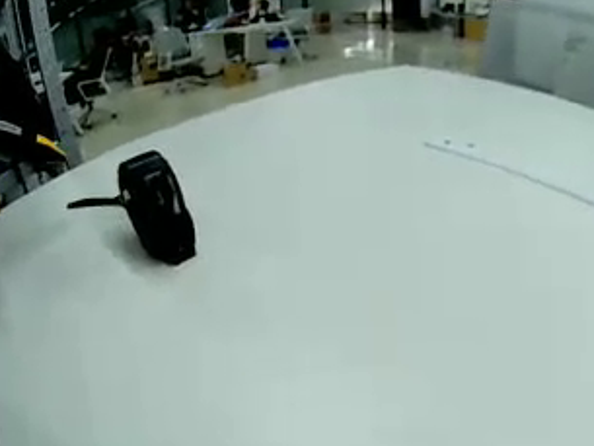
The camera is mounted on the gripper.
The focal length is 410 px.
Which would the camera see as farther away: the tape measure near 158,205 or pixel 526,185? pixel 526,185
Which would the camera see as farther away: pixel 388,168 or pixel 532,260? pixel 388,168
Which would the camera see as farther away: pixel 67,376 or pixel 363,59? pixel 363,59
